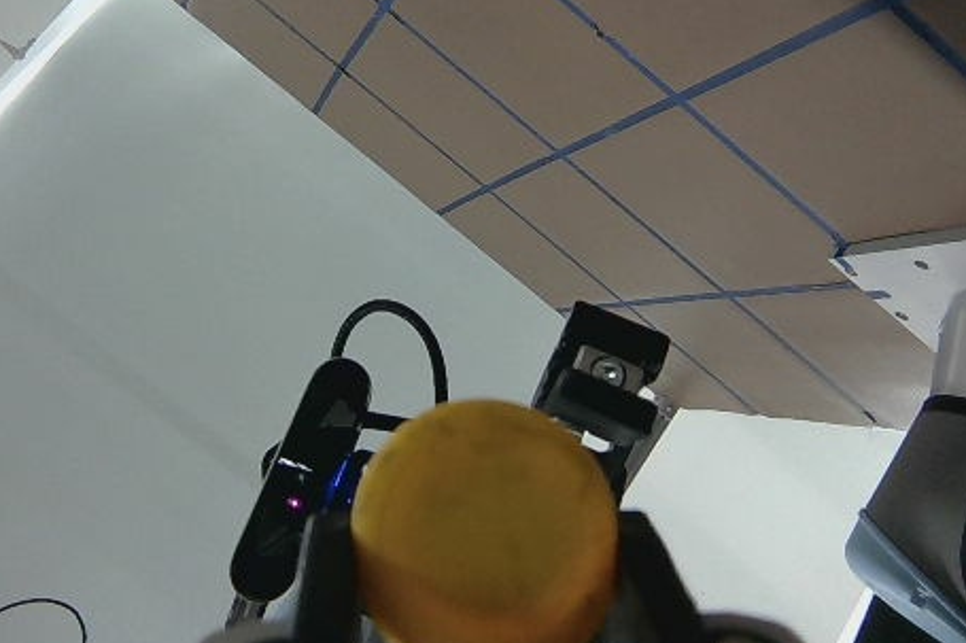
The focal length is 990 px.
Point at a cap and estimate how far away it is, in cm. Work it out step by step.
Pixel: (487, 546)
Opposite edges: (356, 554), (619, 539)
Size in pixels = sqrt((619 - 356)^2 + (554 - 539)^2) = 263 px
True size: about 3.7 cm
Distance from the camera = focal length * true size / size in pixels = 990 * 3.7 / 263 = 13.9 cm
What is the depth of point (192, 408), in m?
2.446
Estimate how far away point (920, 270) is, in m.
0.767
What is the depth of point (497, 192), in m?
1.239
